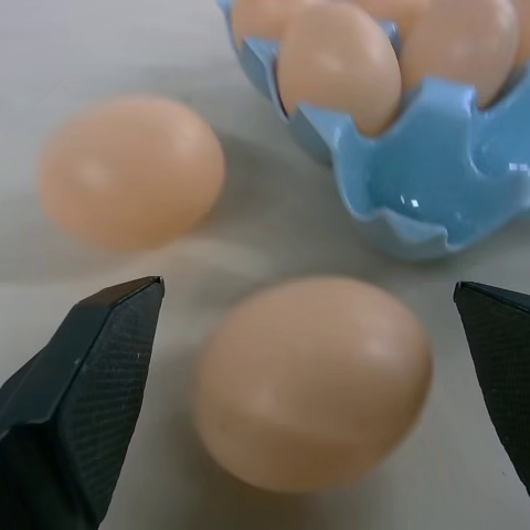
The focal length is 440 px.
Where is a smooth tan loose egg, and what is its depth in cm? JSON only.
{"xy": [310, 381], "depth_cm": 7.9}
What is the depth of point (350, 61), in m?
0.134
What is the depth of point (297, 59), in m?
0.139
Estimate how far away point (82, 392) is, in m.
0.062
